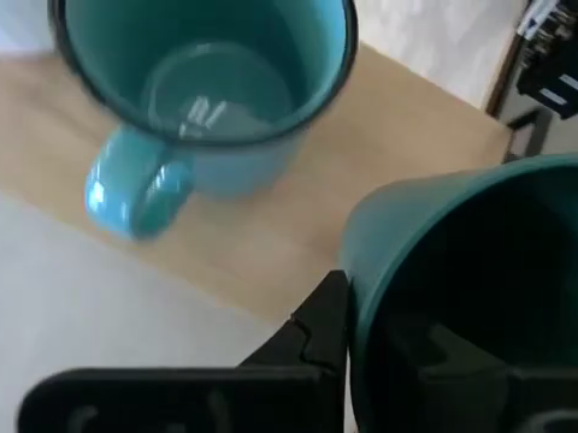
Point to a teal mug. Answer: (204, 83)
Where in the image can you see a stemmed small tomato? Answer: Not in the image
